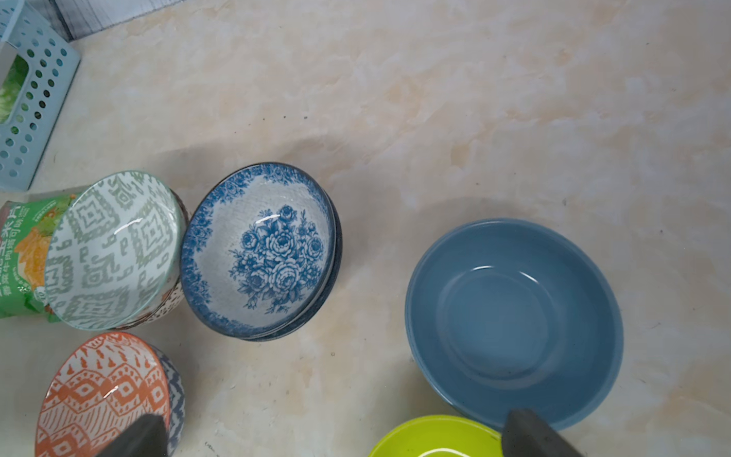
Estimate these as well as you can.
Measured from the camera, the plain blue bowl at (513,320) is 0.25 m away.
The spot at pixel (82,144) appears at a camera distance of 0.38 m.
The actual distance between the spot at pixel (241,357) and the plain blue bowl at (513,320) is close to 0.21 m.
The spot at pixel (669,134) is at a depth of 0.27 m.
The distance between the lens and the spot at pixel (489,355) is 0.24 m.
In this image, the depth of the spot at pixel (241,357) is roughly 0.28 m.
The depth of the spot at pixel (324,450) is 0.25 m.
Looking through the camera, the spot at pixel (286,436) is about 0.26 m away.
